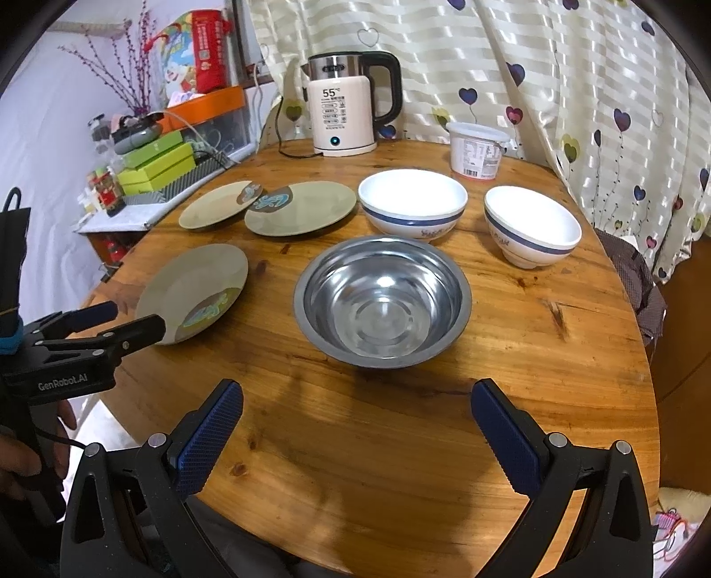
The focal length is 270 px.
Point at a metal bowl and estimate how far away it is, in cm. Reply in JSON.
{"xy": [376, 302], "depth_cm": 23.2}
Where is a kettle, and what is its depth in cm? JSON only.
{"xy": [341, 87], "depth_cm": 41.4}
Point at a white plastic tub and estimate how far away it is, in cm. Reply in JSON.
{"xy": [475, 145], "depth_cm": 36.3}
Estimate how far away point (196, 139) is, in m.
0.571
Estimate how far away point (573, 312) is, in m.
0.209
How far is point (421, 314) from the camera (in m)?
0.215
